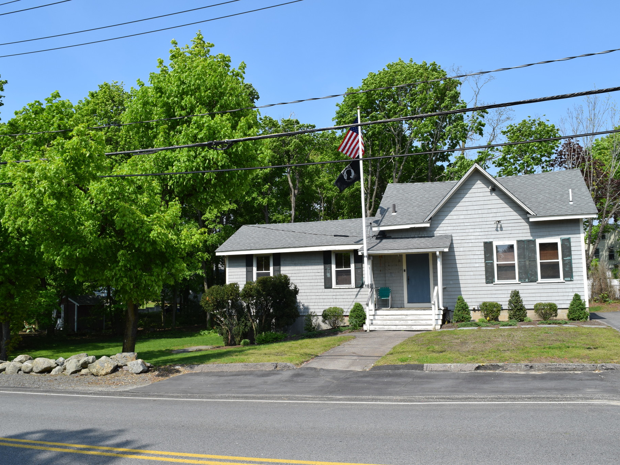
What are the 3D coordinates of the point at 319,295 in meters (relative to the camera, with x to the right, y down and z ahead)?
(0.39, 2.78, 22.35)

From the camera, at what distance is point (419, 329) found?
19.2 meters

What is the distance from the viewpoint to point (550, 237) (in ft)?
64.7

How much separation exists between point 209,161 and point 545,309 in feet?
45.8

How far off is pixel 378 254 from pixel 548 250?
6.50m

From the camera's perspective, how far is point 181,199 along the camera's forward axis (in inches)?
856

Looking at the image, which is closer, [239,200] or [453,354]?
[453,354]

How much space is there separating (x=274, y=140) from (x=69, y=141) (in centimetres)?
2622

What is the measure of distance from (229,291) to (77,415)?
11.0 metres

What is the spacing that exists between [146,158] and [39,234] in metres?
5.94

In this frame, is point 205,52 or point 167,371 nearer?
point 167,371

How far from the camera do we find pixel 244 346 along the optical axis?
18.9 m

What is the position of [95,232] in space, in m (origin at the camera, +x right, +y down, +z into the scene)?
(-5.76, -0.01, 13.62)

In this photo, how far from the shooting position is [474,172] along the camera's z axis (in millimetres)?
20857

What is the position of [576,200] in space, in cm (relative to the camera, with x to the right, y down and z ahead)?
(1036, -124, 1994)

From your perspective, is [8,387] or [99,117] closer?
[8,387]

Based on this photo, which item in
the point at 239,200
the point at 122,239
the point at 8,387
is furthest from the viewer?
the point at 239,200

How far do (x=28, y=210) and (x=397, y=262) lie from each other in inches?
566

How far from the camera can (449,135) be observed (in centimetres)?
3788

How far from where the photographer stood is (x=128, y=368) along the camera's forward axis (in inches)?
519

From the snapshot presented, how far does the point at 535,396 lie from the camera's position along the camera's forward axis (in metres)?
8.96

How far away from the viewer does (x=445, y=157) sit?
39.9 m

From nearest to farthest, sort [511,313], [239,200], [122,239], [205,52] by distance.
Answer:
[122,239] < [511,313] < [205,52] < [239,200]
